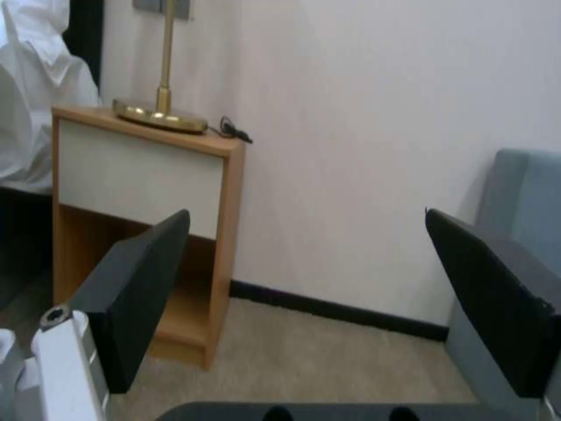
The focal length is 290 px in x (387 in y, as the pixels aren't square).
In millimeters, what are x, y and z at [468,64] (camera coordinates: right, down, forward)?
(593, -352, 904)

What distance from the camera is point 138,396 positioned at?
63.5cm

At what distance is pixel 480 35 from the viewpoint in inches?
34.95

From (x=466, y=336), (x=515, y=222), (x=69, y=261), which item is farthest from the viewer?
(x=466, y=336)

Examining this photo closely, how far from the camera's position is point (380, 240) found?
1.02m

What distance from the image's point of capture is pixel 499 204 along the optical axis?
88.4 centimetres

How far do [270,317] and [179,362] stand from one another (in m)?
0.34

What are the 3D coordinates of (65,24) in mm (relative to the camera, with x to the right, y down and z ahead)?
(-576, -373, 754)

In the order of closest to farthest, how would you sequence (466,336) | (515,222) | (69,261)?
(69,261) → (515,222) → (466,336)

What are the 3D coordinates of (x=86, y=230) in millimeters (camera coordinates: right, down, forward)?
(-525, 37, 760)

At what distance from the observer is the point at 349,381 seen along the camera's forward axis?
81.6 cm

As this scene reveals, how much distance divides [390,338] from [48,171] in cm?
109.8

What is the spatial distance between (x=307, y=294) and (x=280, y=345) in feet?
0.71

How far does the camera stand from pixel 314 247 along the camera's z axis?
102.1 cm

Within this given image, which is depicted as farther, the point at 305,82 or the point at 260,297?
the point at 260,297

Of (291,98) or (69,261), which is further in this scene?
(291,98)

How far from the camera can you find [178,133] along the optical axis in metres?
0.67

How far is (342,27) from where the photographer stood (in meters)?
0.89

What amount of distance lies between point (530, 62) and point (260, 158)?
89.1 centimetres

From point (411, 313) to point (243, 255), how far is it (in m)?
0.65

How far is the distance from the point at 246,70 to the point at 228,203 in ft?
1.24

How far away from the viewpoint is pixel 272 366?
2.621 feet

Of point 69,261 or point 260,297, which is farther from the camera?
point 260,297
